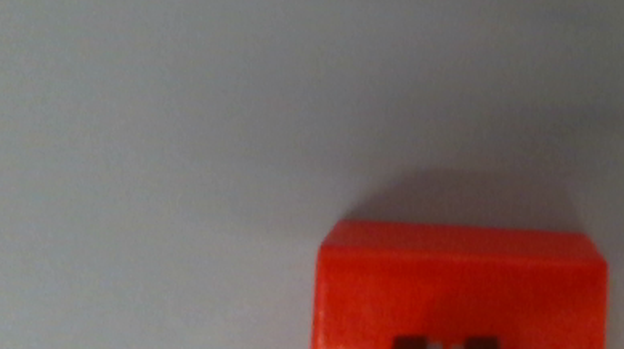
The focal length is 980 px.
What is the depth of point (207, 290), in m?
0.17
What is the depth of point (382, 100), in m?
0.17
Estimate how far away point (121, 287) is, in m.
0.17
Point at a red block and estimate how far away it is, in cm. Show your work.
Location: (448, 284)
Edges: (315, 315), (603, 326)
Span in the image = sqrt((603 - 315)**2 + (326 - 315)**2) = 288 px
True span ~ 4.3 cm
Distance from the camera = focal length * true span / span in the image = 980 * 4.3 / 288 = 14.6 cm
